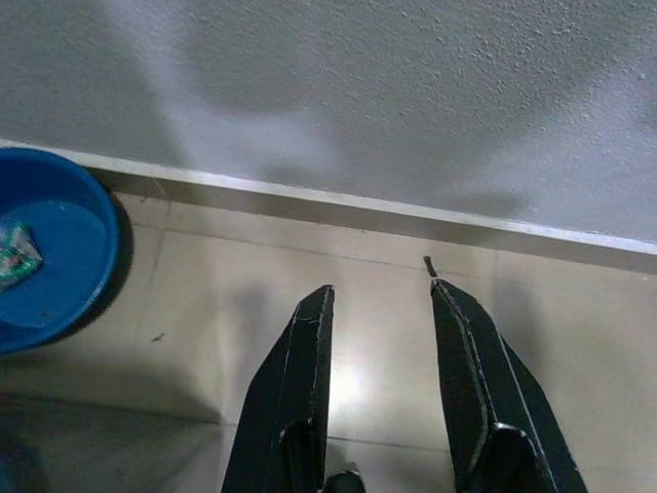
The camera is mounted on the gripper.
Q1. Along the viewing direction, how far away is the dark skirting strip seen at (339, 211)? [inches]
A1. 26.1 inches.

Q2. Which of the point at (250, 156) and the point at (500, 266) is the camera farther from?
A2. The point at (500, 266) is the more distant one.

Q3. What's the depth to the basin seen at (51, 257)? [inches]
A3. I'd say 26.4 inches.

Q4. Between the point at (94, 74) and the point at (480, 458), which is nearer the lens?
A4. Going with the point at (480, 458).

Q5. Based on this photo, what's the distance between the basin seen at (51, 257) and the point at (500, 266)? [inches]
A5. Roughly 29.9 inches in a straight line.

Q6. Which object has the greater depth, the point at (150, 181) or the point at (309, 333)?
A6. I'd go with the point at (150, 181).

